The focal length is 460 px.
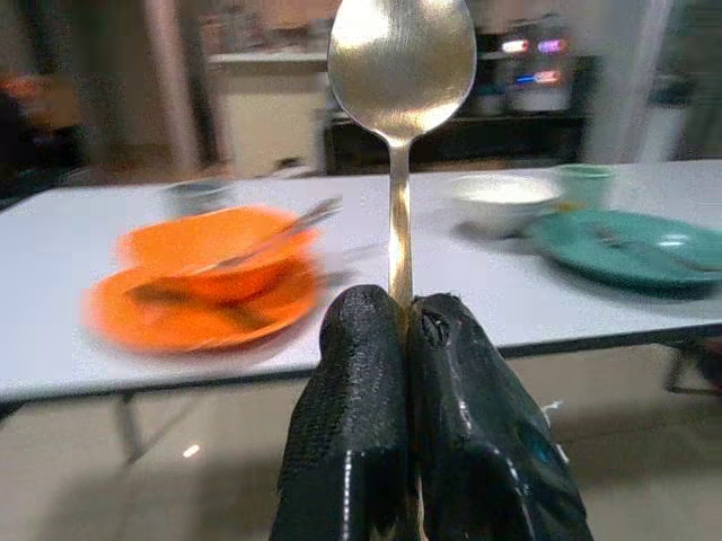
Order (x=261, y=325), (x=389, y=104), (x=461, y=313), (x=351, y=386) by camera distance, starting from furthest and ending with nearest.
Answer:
(x=261, y=325) → (x=389, y=104) → (x=461, y=313) → (x=351, y=386)

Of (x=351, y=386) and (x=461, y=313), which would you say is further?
(x=461, y=313)

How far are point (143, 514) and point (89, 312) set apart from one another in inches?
26.76

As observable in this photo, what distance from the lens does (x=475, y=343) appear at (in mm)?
72

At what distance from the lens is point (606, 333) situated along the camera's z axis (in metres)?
0.390

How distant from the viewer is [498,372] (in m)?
0.067

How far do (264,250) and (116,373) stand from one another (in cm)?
17.2

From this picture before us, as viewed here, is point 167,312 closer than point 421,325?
No

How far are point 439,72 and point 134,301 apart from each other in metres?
0.386

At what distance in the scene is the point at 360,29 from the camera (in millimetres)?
122

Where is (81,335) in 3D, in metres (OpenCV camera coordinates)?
(-0.237, 0.053, 0.384)

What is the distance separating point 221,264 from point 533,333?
0.977 ft

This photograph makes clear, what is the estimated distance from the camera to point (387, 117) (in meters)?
0.123

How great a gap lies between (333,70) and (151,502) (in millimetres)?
1041

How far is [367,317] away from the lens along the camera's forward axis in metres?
0.080

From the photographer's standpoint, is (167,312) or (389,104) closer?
(389,104)

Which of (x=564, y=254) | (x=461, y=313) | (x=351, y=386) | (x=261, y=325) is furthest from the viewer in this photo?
(x=564, y=254)

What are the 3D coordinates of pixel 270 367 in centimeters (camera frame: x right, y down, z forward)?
(-7.0, 7.2, 34.4)

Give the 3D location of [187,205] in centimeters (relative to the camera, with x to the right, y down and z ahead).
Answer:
(-19.9, -7.5, 51.7)

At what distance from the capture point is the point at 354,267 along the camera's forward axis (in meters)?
0.509

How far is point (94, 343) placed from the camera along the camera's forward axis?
0.374m

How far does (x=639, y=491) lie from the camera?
0.959m

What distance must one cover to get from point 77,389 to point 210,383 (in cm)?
9.1
